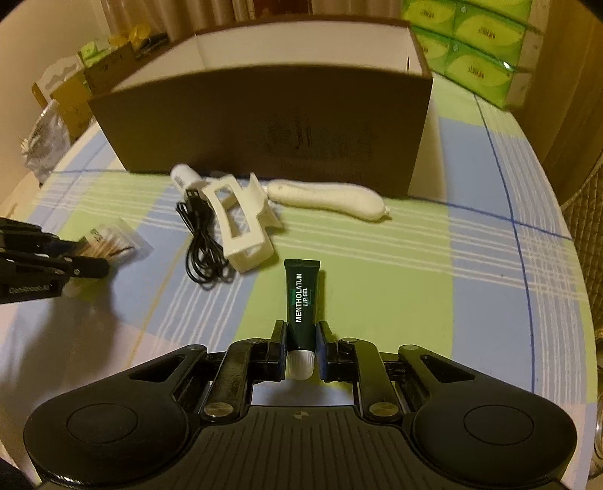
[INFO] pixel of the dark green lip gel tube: <302, 298>
